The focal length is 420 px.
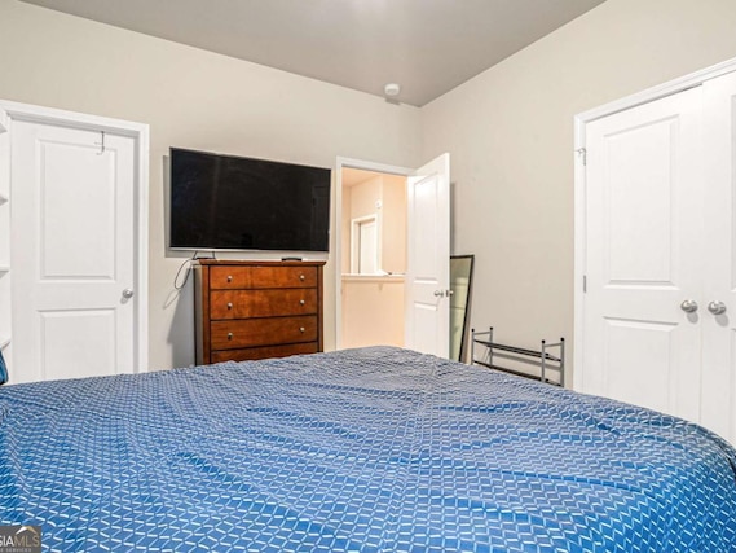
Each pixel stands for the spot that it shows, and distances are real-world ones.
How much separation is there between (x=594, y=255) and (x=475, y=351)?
1.28m

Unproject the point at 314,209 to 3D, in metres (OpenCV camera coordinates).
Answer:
(-0.44, -0.56, 3.54)

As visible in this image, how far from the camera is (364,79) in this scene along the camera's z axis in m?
3.58

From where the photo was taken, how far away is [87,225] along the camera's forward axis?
2.82 m

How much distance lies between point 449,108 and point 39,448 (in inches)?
148

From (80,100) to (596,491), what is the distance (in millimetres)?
3382

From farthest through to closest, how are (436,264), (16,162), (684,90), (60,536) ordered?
(436,264) > (16,162) > (684,90) > (60,536)

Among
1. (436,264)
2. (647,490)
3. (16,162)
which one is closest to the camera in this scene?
(647,490)

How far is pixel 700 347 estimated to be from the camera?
6.97ft

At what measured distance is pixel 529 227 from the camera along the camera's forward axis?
3.05m

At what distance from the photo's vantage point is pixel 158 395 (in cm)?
124

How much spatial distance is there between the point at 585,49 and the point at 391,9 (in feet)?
4.13

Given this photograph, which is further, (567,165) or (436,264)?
(436,264)

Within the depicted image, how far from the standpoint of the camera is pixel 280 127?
3.45m

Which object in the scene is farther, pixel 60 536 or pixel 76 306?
pixel 76 306

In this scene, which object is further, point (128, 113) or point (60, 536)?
point (128, 113)

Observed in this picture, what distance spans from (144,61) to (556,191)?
2.97 m

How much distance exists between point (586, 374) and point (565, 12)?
2292 mm

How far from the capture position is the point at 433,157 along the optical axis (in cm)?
404

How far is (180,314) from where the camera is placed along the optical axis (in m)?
3.06

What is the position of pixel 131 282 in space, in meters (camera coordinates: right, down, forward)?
(-1.63, 0.04, 2.93)

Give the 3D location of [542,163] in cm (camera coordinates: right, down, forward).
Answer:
(123, -79, 295)

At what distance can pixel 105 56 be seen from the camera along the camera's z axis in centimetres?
282
